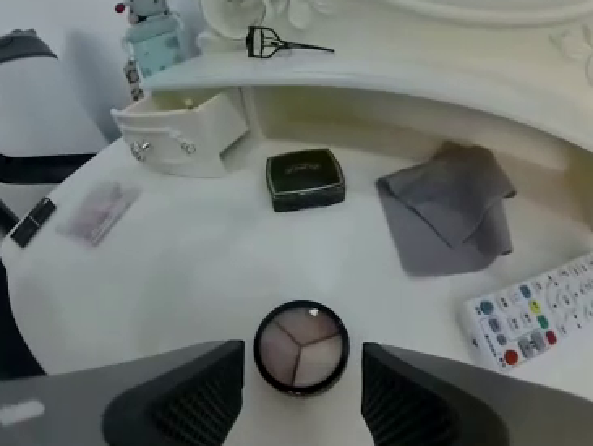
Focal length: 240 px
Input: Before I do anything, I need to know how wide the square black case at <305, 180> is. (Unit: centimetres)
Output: 6.4 centimetres
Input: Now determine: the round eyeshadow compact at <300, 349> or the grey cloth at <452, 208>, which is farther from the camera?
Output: the grey cloth
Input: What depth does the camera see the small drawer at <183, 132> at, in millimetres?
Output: 213 millimetres
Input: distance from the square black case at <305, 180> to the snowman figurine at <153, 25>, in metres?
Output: 0.353 metres
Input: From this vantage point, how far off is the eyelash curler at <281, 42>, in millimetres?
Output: 242 millimetres
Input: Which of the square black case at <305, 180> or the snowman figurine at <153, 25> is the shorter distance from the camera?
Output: the square black case
